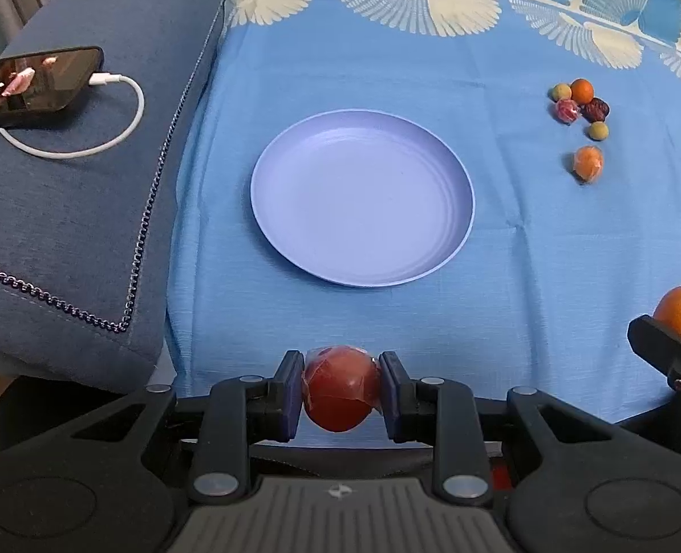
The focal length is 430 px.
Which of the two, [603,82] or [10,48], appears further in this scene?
[603,82]

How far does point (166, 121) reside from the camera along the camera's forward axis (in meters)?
0.360

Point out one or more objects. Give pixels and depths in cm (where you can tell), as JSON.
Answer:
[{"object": "dark blue cushion", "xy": [42, 219], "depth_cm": 21.3}, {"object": "black phone", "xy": [13, 89], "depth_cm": 21.7}, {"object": "white charging cable", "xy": [141, 105]}]

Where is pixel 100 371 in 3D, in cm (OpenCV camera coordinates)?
(-15.5, 6.3, 23.8)

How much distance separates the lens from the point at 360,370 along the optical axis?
0.140 meters

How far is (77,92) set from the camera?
224mm

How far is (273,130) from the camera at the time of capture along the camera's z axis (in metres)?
0.426

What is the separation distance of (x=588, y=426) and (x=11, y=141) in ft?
1.080

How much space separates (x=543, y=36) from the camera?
1.791 feet

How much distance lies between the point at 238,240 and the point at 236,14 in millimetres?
402

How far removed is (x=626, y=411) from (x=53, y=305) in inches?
17.75

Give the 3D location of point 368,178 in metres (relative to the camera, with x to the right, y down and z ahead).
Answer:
(0.026, -0.093, 0.397)

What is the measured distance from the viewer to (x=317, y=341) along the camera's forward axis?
33.0 centimetres

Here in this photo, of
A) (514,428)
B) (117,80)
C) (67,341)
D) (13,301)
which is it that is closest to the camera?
(514,428)

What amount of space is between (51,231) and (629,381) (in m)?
0.473

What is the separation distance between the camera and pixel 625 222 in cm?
39.4

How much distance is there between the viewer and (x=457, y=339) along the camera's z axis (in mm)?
335

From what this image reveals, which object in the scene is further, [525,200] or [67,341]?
[525,200]
